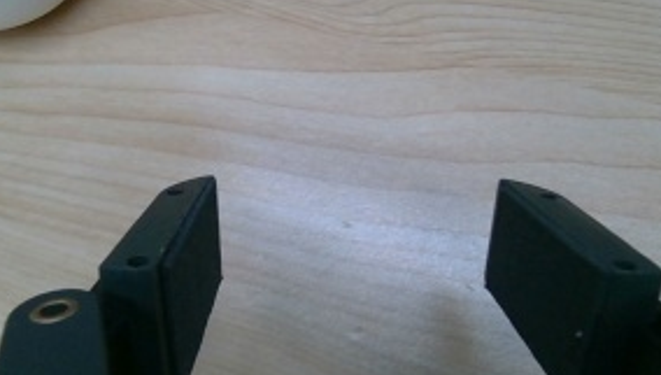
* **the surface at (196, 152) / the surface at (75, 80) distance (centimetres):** 4.8
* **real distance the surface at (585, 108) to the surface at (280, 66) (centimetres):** 8.9
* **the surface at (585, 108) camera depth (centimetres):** 14.7
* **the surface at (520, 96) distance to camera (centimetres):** 14.9
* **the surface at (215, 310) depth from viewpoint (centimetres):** 12.0
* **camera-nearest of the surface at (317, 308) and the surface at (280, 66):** surface at (317, 308)
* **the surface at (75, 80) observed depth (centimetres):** 15.2
